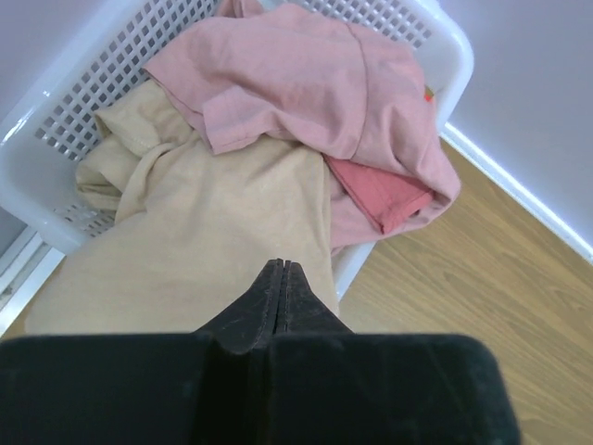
- forward fingertip travel left to the dusty-pink t-shirt seen at (296, 83) (mm): 190
- measured fingertip distance to the beige t-shirt seen at (214, 223) (mm): 102
- left or right from the gripper to the white lattice basket seen at (445, 56): right
- L/R of the red t-shirt seen at (380, 190) w.r.t. gripper: right
- camera range to the red t-shirt seen at (380, 190) (mm): 286
- sideways offset of the dusty-pink t-shirt seen at (296, 83) from fingertips (mm; use signs: + is right): +5
